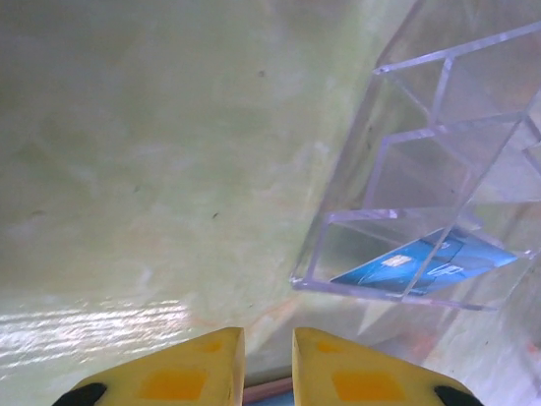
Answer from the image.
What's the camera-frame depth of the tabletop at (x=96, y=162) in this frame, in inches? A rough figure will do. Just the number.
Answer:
4
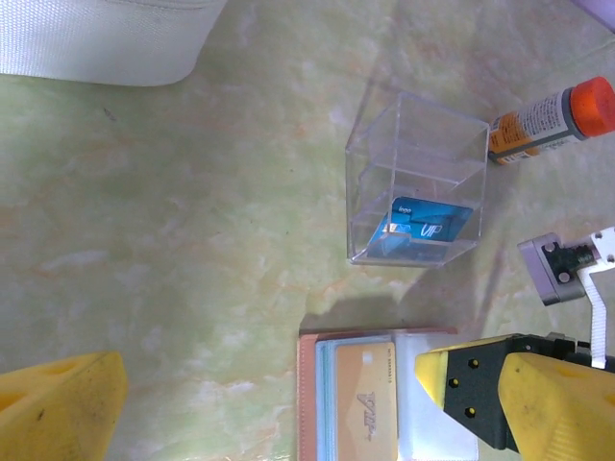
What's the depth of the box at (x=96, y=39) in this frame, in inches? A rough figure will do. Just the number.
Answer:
7
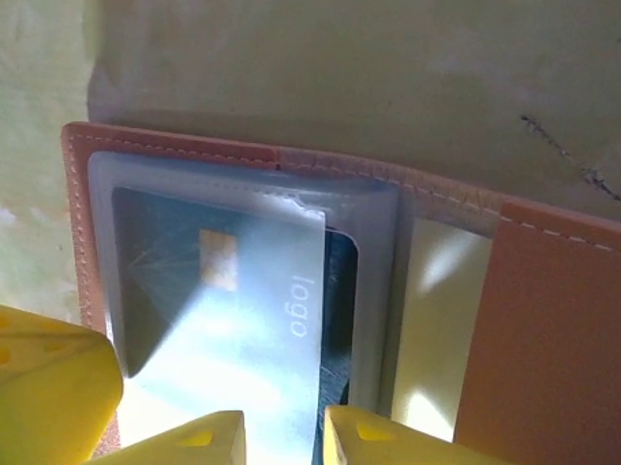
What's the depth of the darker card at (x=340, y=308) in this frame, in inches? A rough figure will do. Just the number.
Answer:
3
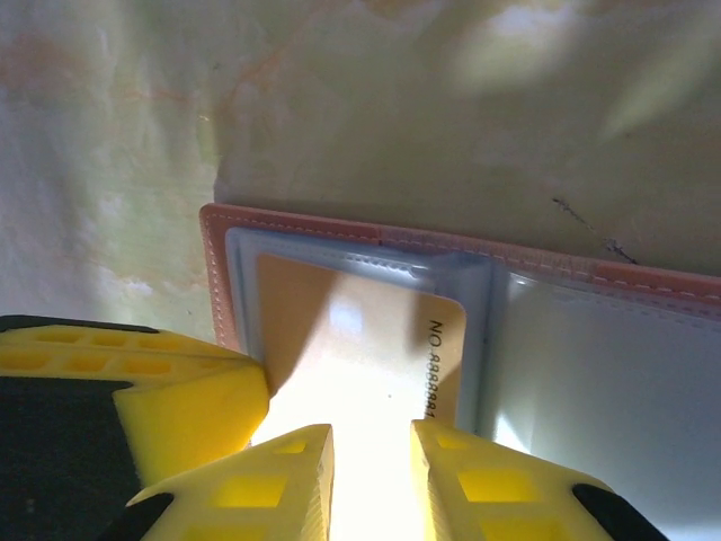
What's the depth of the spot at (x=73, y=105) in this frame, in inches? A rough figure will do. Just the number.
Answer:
6
